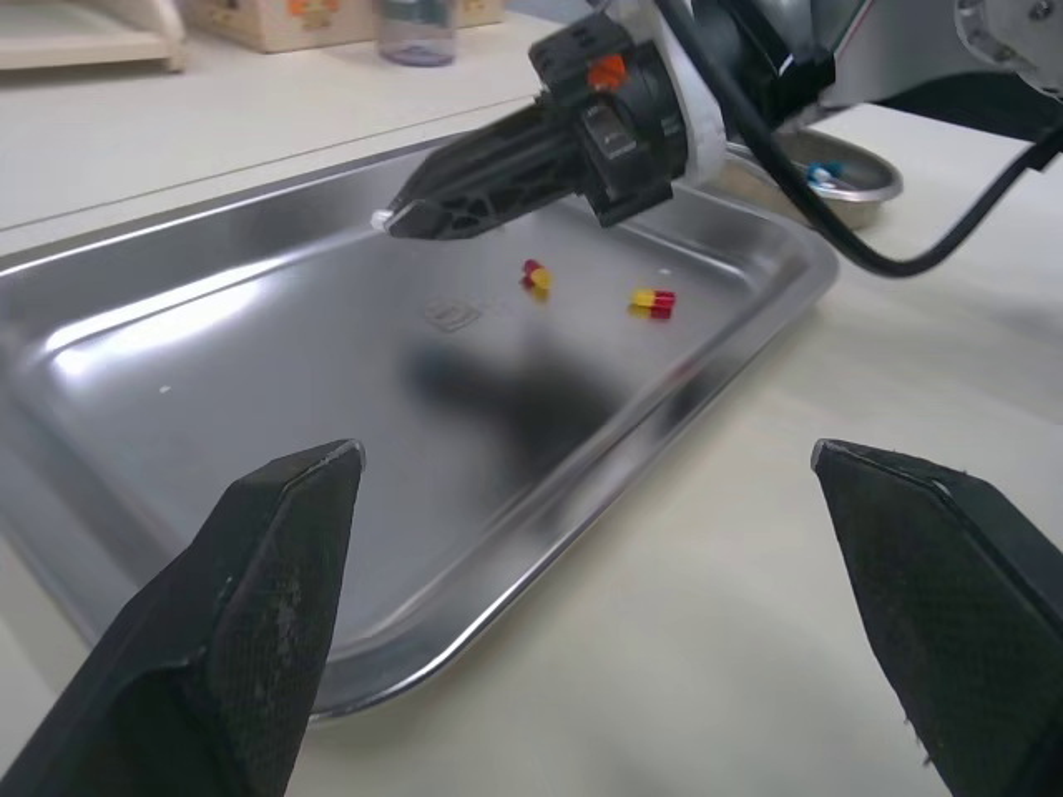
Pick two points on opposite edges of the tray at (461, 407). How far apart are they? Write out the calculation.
Physical size ≈ 23.7 cm
Edges: (11, 530), (800, 315)
Apparent size = √((800 − 11)² + (530 − 315)²) = 818 px
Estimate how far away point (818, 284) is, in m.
0.257
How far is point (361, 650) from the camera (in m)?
0.121
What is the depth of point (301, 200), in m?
0.285
